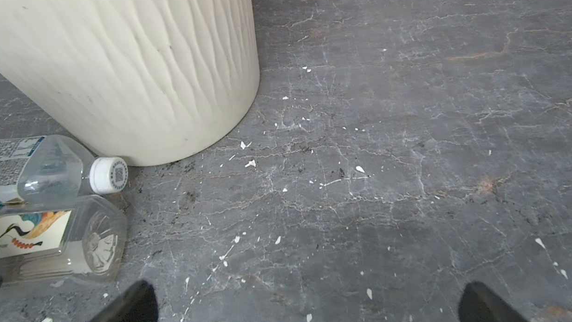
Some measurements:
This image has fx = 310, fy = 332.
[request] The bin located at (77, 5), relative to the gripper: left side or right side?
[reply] Left
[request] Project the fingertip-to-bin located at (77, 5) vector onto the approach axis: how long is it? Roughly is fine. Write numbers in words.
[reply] One hundred thirty-one millimetres
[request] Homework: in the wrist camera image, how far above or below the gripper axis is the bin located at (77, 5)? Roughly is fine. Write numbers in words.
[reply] Up fifty-nine millimetres
